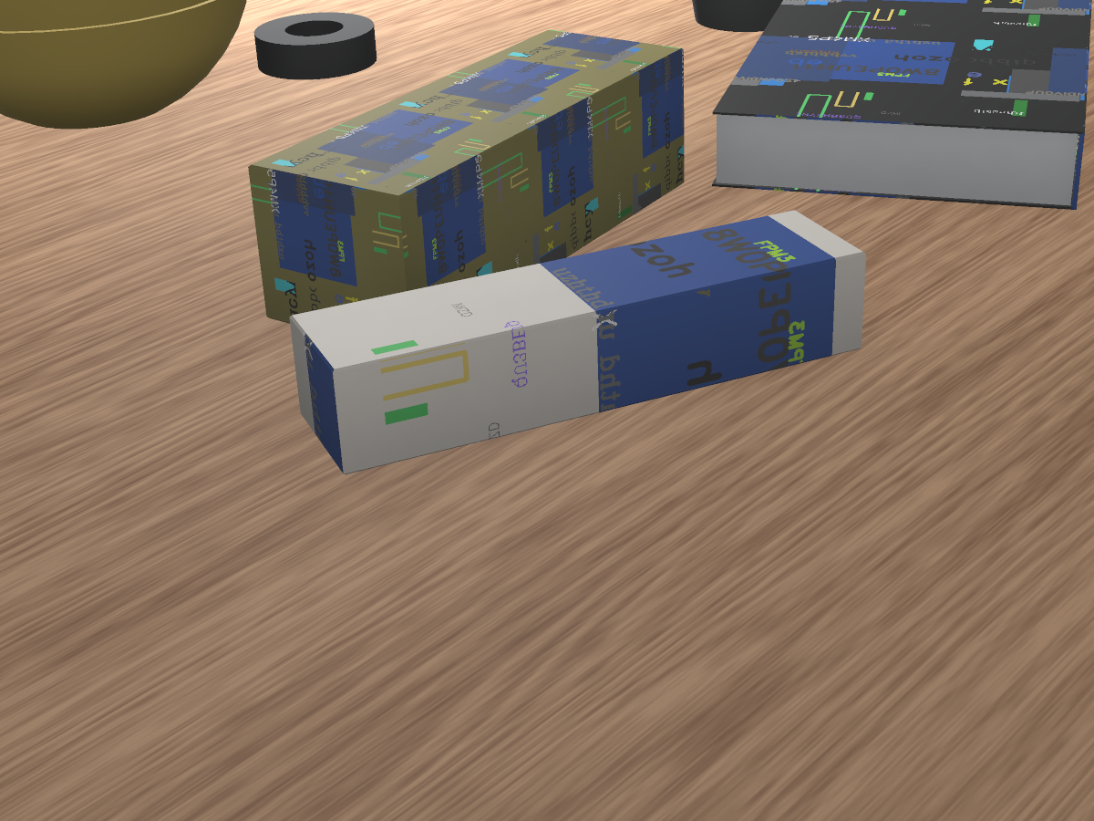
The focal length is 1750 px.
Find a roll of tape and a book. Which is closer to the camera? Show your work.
Roll of tape: pixel (315, 46), depth ≈ 92.7 cm
Book: pixel (913, 101), depth ≈ 75.7 cm
Comparison: 75.7 < 92.7
Answer: book
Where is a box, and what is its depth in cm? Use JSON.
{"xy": [472, 172], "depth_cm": 63.4}
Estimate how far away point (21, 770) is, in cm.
43.0
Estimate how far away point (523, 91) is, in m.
0.700
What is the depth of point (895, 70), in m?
0.797
